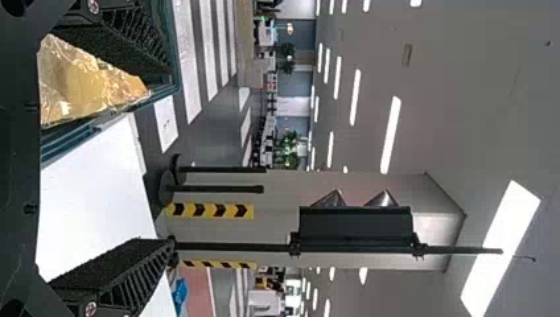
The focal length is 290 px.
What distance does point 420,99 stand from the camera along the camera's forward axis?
134.72 inches

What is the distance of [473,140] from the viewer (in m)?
2.462

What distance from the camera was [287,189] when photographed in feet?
9.568

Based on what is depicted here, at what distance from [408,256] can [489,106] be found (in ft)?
4.919

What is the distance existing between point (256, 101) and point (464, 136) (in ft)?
28.480

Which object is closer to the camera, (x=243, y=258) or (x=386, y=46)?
(x=243, y=258)

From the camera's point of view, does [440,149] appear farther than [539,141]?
Yes

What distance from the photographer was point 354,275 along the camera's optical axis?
5973 millimetres

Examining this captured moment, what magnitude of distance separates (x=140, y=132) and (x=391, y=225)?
185.8cm

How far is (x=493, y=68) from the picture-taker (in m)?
2.236

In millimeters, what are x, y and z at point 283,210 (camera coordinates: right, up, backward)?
(28, -485, -2598)

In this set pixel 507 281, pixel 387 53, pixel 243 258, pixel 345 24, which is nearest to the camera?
pixel 507 281

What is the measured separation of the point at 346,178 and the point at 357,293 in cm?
369.7

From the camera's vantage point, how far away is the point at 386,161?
174.73 inches

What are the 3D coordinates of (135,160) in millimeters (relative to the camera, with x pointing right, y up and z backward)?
(-300, -7, -590)

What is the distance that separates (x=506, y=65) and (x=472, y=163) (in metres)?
0.820

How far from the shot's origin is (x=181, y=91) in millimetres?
2919

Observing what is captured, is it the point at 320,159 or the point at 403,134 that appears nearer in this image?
the point at 403,134

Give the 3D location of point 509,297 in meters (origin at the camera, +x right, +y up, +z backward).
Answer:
(1.632, -1.005, -2.024)

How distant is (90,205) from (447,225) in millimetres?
2846

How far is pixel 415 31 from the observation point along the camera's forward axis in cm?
359.5

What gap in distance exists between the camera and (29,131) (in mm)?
112

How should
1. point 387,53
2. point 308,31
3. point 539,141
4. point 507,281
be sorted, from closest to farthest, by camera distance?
point 539,141 < point 507,281 < point 387,53 < point 308,31
